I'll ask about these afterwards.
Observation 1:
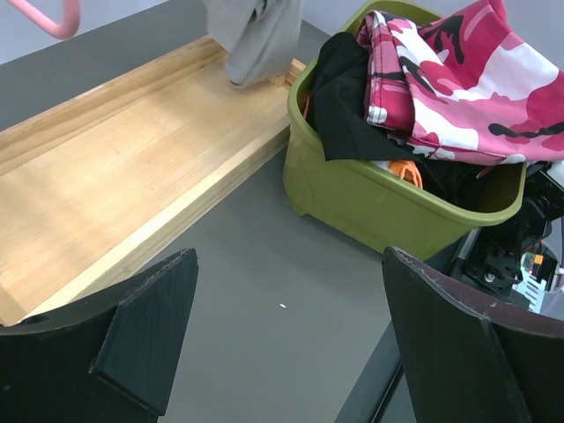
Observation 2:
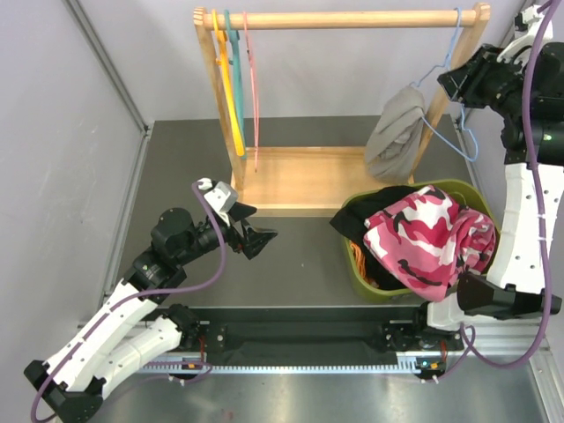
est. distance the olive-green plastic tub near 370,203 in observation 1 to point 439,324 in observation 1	30 centimeters
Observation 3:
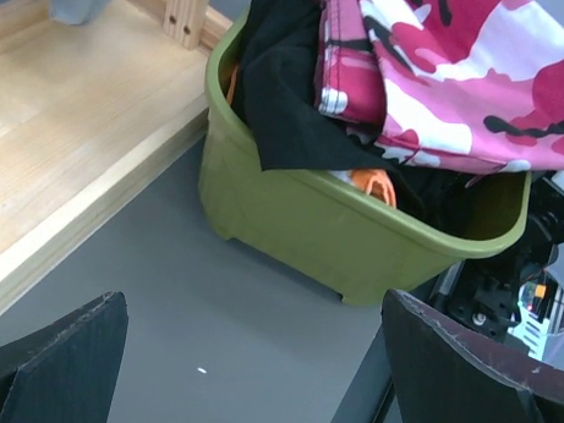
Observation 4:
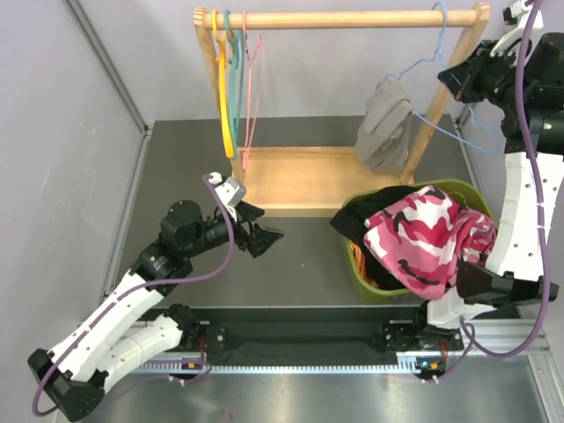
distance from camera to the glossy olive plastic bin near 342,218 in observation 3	36 centimeters
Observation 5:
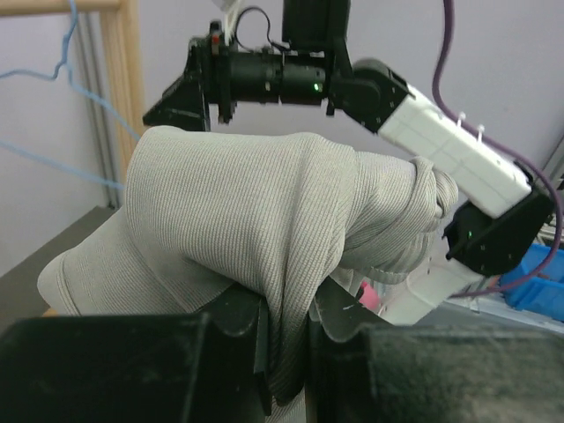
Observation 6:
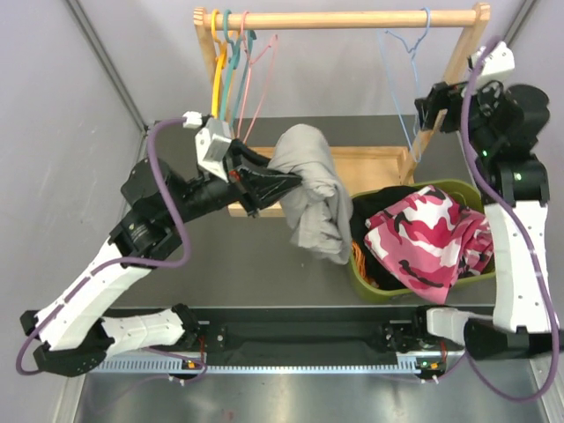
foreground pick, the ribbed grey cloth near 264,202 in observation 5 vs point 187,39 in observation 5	the ribbed grey cloth near 264,202 in observation 5
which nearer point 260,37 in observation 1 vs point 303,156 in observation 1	point 303,156 in observation 1
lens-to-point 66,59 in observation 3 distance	54 centimeters
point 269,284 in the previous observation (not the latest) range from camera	9 centimeters
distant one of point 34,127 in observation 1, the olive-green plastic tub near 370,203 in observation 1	point 34,127 in observation 1
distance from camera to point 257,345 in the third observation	43 centimeters
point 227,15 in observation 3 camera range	68 centimeters
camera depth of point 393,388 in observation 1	39 centimeters
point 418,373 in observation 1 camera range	11 centimeters
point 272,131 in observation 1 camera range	51 centimeters
